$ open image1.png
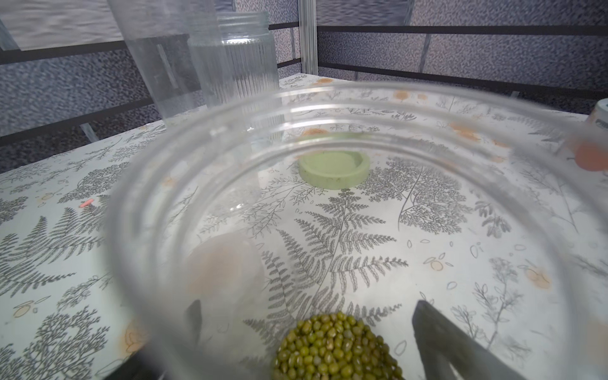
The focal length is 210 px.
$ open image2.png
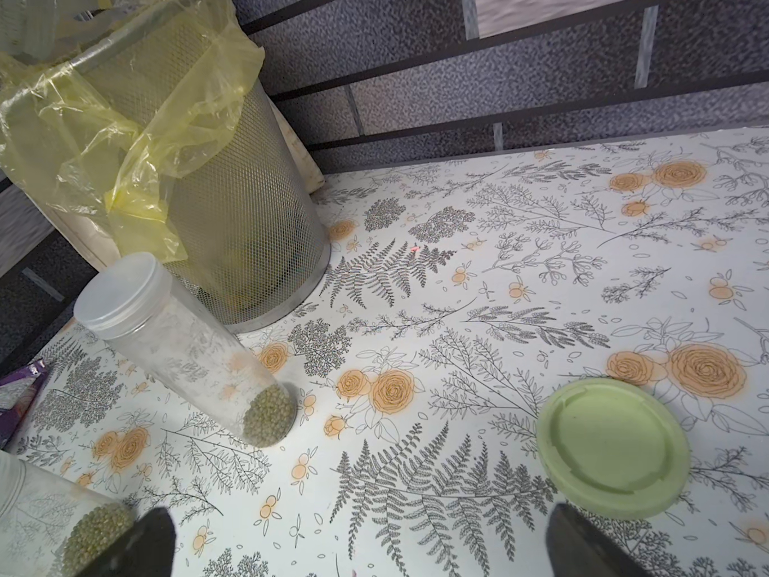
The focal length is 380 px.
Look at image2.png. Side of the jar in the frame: left.
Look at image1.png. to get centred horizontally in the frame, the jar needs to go left.
